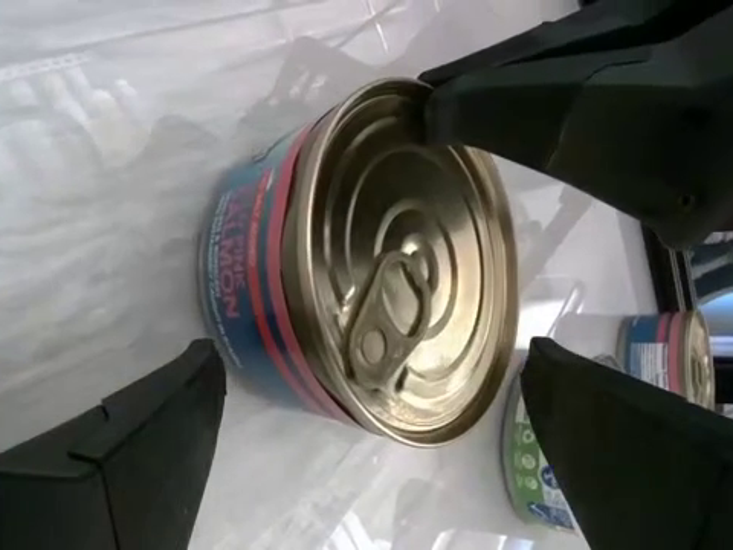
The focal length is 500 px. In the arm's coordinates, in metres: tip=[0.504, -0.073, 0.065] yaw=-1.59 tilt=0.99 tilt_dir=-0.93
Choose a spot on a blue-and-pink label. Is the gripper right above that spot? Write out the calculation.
Blue-and-pink label: pixel (246, 312)
Where the gripper would land: (372, 365)
Offset right in the image: about -0.019 m
Offset up in the image: about 0.012 m
Image right, in the arm's axes = (cos(yaw), sin(yaw)) = (cos(-1.59), sin(-1.59)) = (-0.019, -1.000)
Image up, in the arm's axes = (-sin(yaw), cos(yaw)) = (1.000, -0.019)
Move = offset right * image right + offset up * image up = -0.019 * (-0.019, -1.000) + 0.012 * (1.000, -0.019) = (0.012, 0.019) m
New position = tip + move = (0.504, -0.073) + (0.012, 0.019) = (0.516, -0.054) m
Length of the move = sqrt(0.012^2 + 0.019^2) = 0.022 m
Lined up (within 0.02 m)? 0.022 >= 0.02, so no
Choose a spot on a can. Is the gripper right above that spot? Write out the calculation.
Can: pixel (361, 304)
Where the gripper would land: (372, 365)
Offset right in the image: about -0.005 m
Offset up in the image: about 0.013 m
Image right, in the arm's axes = (cos(yaw), sin(yaw)) = (cos(-1.59), sin(-1.59)) = (-0.019, -1.000)
Image up, in the arm's axes = (-sin(yaw), cos(yaw)) = (1.000, -0.019)
Move = offset right * image right + offset up * image up = -0.005 * (-0.019, -1.000) + 0.013 * (1.000, -0.019) = (0.013, 0.005) m
New position = tip + move = (0.504, -0.073) + (0.013, 0.005) = (0.517, -0.068) m
Length of the move = sqrt(0.013^2 + 0.005^2) = 0.014 m
Lined up (within 0.02 m)? 0.014 < 0.02, so yes
